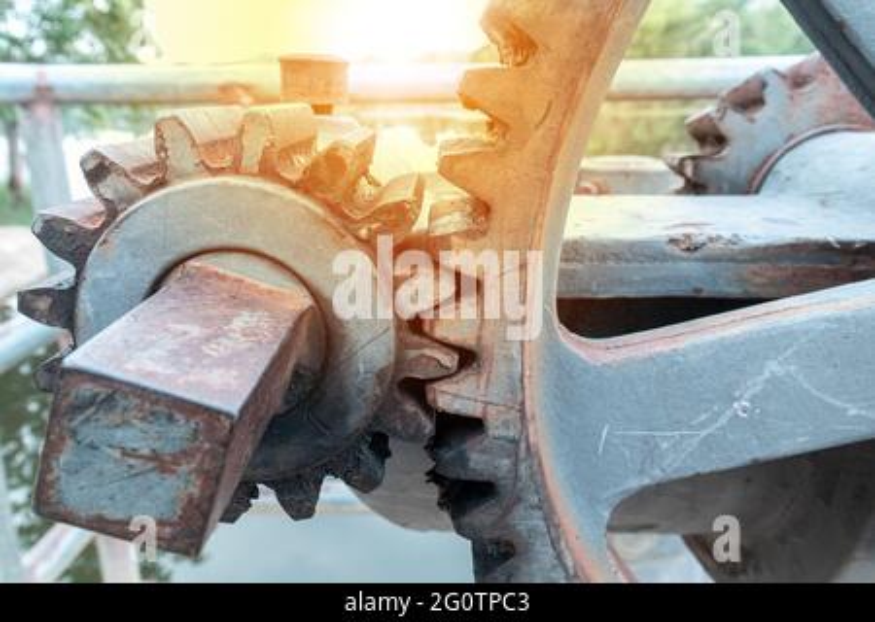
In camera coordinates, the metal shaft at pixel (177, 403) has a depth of four hundred five millimetres.
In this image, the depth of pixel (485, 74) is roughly four hundred seventy-seven millimetres.
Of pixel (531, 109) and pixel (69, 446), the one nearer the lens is pixel (69, 446).
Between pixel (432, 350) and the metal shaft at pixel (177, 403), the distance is one hundred seventeen millimetres.
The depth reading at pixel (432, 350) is four hundred ninety-six millimetres.
